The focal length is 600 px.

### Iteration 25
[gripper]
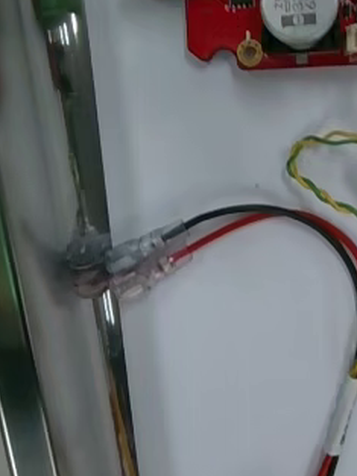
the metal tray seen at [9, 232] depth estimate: 0.131 m.

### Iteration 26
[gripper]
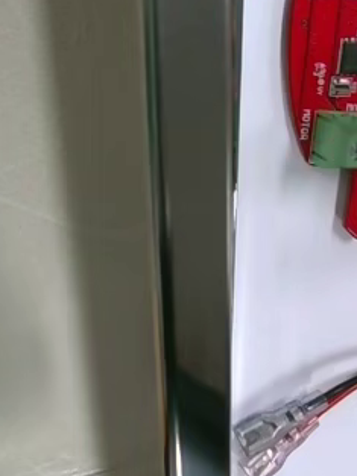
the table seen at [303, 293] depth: 0.133 m.
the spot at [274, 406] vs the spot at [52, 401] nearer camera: The spot at [52, 401].
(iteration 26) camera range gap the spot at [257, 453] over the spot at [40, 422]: 0.021 m.
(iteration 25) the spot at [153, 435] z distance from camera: 0.169 m.
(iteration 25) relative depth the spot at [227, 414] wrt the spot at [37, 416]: 0.028 m.
